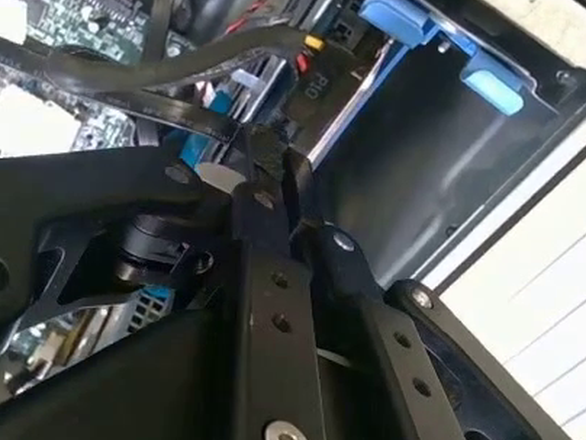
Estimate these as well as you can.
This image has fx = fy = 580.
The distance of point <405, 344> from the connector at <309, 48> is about 8.4 cm.
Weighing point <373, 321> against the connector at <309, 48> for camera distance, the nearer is point <373, 321>.
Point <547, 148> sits 15.2 cm from the camera.
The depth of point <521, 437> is 9.4 cm.
